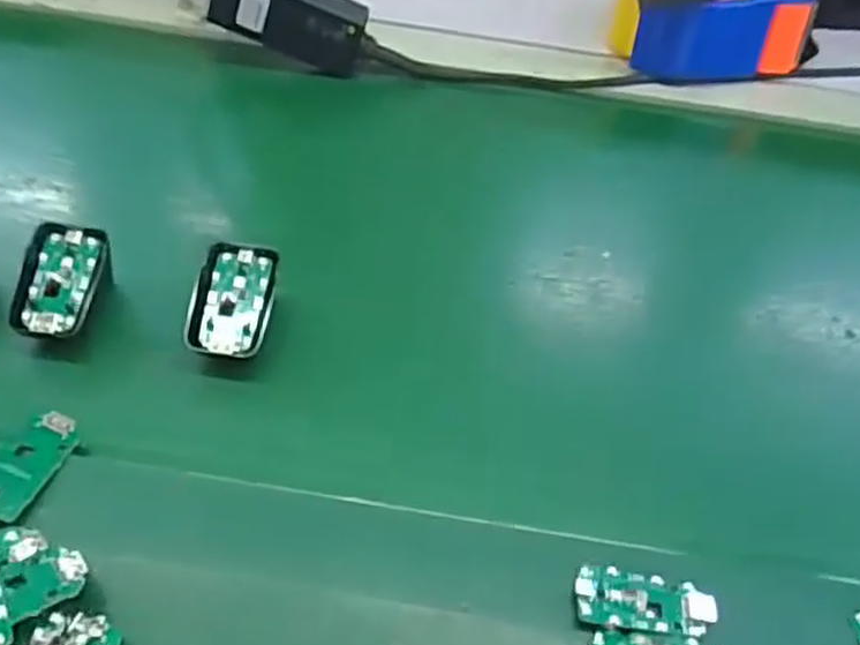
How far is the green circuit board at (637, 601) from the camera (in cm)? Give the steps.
Edge pixels: (573, 594), (718, 608)
Real size ≈ 6.9 cm
Apparent size = sqrt((718 - 573)^2 + (608 - 594)^2) = 146 px
Focal length ≈ 820 px
Depth = focal length * real size / apparent size = 820 * 6.9 / 146 = 38.8 cm
